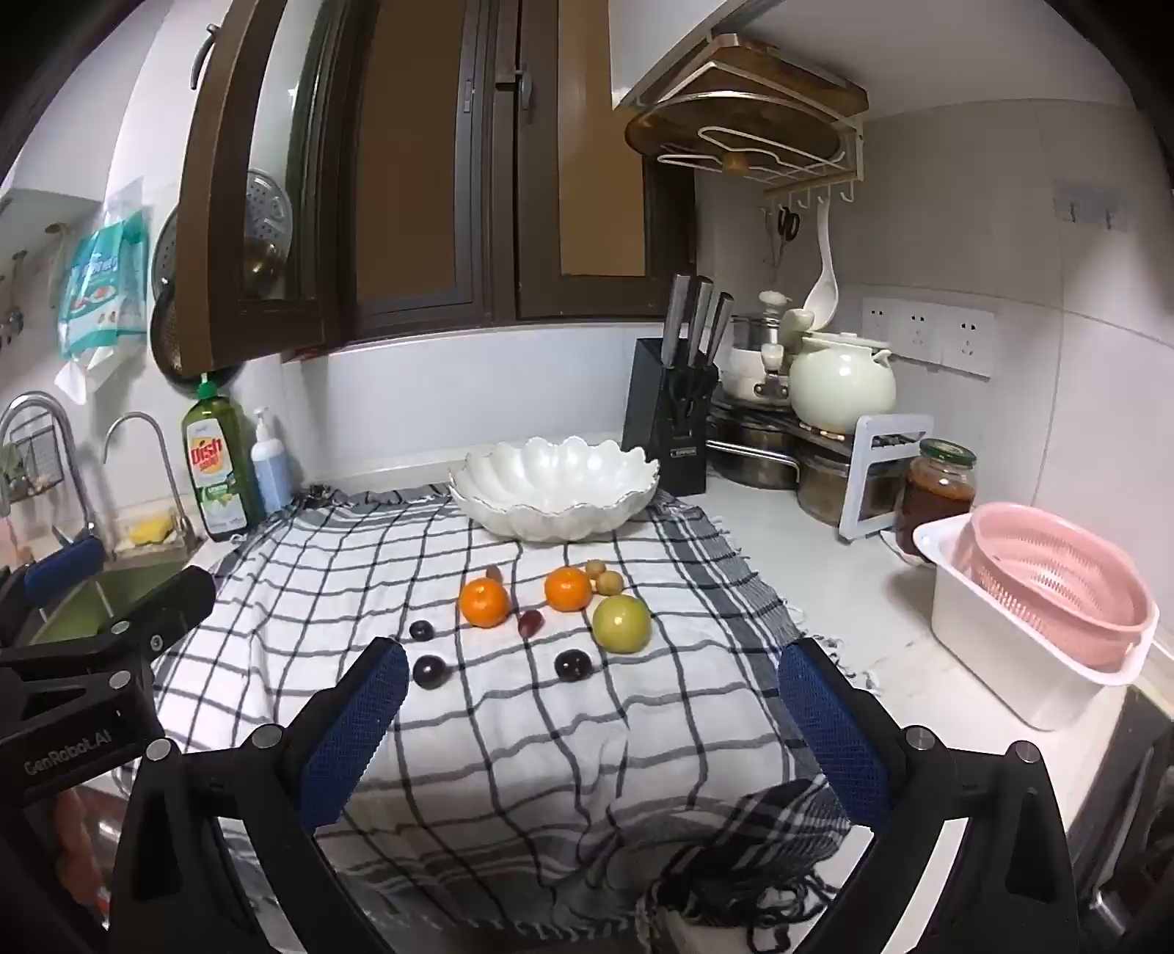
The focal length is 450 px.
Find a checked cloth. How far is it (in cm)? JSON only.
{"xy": [523, 800], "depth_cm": 26.1}
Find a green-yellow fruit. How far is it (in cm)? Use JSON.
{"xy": [621, 624], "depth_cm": 35.8}
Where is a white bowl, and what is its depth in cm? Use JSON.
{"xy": [544, 492], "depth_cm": 68.9}
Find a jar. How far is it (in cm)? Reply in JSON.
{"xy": [939, 478], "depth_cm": 43.8}
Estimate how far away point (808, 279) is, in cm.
61.0
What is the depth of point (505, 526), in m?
0.53
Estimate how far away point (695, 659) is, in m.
0.36
